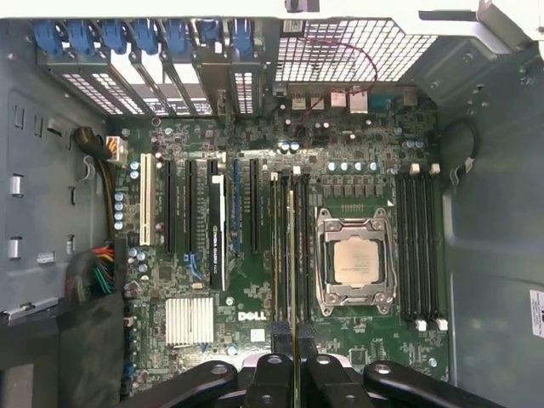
camera to pixel (455,323) distance pls
Report lengths in centimetres. No need to be exact.
Answer: 32 cm
Pixel (224,380) further away than pixel (93,276)?
Answer: no
Pixel (80,273) nearer to the lens than pixel (398,376)?
Answer: no
depth of pixel (457,331)
Report lengths in centimetres. No need to be exact.
Answer: 32 cm
How far is pixel (61,286) from me, looking through this camera (centimetres)? No need to be exact.
Answer: 25 cm
How far does pixel (224,380) sit from pixel (80,273) (centimetres)? No need to be exact.
Answer: 20 cm
